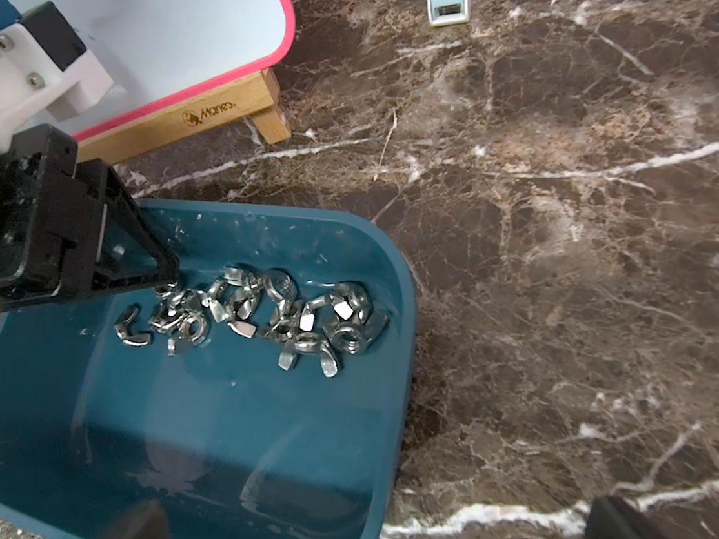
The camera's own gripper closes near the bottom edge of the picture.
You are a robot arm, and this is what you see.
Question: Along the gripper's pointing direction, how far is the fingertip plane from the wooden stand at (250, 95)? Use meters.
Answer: 0.233

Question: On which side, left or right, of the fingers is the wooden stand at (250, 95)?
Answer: left

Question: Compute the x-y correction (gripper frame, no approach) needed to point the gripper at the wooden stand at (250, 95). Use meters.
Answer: left: 0.077 and up: 0.063

